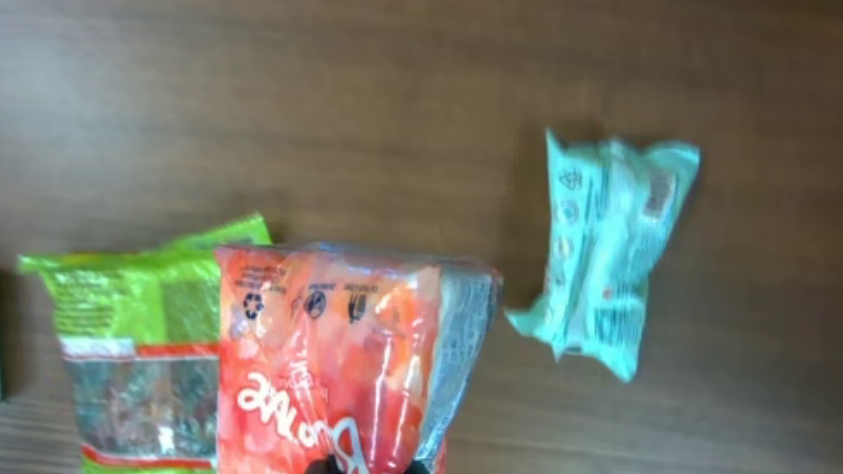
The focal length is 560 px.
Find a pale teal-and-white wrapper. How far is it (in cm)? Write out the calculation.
Position in the image: (619, 187)
Endpoints: (559, 358), (625, 143)
Apparent size = √((625 − 559)² + (358 − 143)²) = 225 px
Actual size ≈ 12.2 cm
Depth = focal length × actual size / apparent size = 560 × 12.2 / 225 = 30.4 cm
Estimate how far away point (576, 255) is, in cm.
29.1
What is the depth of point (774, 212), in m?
0.320
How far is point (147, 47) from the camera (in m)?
0.315
